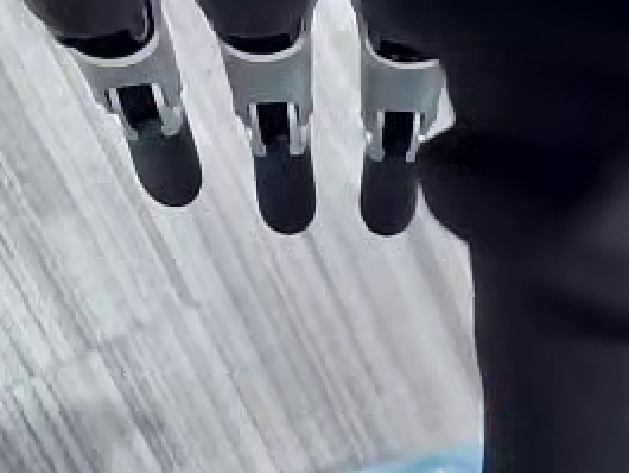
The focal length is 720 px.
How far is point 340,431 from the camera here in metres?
0.688

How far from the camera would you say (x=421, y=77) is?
0.433 feet

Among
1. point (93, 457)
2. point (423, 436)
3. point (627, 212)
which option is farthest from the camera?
point (423, 436)

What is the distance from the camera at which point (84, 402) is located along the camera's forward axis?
0.600 m

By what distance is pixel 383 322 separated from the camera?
0.734m

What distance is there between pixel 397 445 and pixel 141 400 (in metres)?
0.257

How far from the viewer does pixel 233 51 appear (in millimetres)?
144

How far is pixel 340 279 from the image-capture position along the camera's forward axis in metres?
0.724

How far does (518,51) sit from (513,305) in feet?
0.073

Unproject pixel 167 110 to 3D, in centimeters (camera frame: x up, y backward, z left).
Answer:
(2.6, -16.5, 3.1)

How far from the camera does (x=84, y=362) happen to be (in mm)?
607

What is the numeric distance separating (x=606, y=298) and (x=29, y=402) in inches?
23.42

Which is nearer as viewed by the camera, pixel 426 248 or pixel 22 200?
pixel 22 200

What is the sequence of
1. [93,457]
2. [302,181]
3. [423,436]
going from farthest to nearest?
[423,436], [93,457], [302,181]

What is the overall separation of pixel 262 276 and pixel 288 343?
67mm

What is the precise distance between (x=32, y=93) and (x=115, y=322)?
7.68 inches

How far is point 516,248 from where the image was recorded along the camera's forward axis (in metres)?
0.062

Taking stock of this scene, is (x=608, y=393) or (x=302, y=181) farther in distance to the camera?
(x=302, y=181)

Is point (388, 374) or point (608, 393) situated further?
point (388, 374)

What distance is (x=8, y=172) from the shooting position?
0.617 meters

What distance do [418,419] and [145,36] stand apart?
0.647 m

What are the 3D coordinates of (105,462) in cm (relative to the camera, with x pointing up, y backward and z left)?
(-18.5, -59.7, 16.9)

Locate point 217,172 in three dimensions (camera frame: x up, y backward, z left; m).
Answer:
(0.057, -0.693, 0.088)
